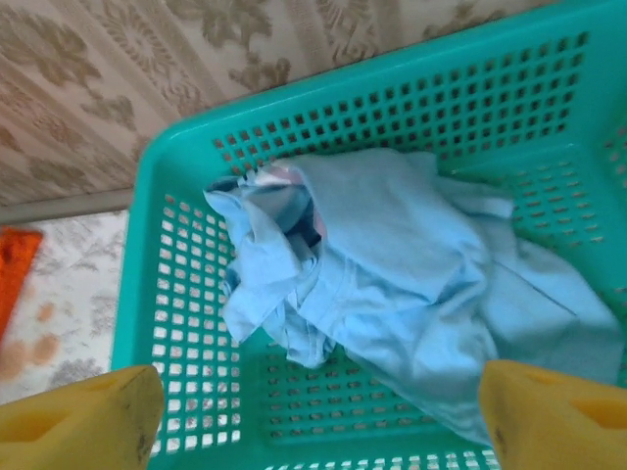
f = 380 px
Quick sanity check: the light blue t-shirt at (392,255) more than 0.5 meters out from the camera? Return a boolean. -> false
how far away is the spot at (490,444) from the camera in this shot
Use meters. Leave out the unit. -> 0.217
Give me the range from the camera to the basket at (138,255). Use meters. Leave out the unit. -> 0.240
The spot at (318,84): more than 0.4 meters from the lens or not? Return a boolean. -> false
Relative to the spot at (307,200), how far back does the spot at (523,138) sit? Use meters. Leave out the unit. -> 0.038
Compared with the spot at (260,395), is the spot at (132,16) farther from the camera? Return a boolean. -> false
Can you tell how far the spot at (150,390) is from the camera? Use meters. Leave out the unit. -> 0.089
